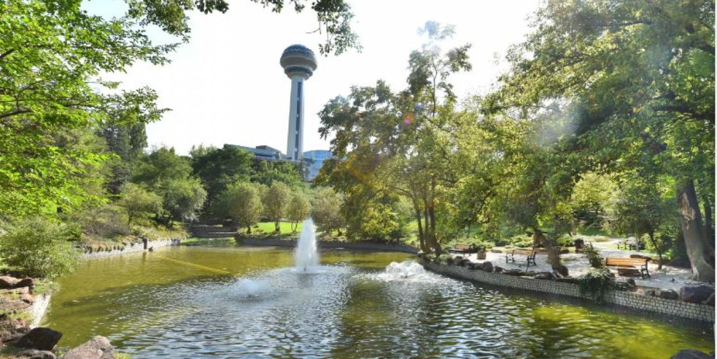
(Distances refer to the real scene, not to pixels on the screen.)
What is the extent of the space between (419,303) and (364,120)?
14.5 m

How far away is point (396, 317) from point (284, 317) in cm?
375

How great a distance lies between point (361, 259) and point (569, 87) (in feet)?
73.0

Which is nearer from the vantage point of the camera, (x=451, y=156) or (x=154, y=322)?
(x=154, y=322)

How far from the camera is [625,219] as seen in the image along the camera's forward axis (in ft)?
75.8

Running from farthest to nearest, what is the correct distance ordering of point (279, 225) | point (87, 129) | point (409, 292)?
point (279, 225) → point (87, 129) → point (409, 292)

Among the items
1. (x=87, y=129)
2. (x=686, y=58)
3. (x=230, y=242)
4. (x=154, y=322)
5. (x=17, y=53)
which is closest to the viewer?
(x=17, y=53)

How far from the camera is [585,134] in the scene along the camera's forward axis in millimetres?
11797

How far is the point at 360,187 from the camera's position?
89.8 feet

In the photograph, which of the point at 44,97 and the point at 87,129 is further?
the point at 87,129

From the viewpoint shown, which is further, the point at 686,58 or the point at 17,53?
the point at 686,58

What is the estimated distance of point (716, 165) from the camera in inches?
135

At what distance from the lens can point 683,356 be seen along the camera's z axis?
25.3 feet

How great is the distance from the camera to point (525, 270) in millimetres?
22219

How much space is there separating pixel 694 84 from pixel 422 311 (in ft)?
35.0

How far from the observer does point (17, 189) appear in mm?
9664

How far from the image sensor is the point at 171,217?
58.2 m

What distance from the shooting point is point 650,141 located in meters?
11.4

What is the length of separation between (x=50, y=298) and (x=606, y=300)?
70.2 ft

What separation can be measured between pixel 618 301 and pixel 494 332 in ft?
21.4

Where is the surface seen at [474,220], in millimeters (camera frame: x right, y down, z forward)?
(5840, 2068, 20375)

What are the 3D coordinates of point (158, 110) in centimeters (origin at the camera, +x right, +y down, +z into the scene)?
(-517, -177, 1048)

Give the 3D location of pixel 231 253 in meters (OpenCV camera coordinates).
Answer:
(-11.56, 6.73, 36.78)
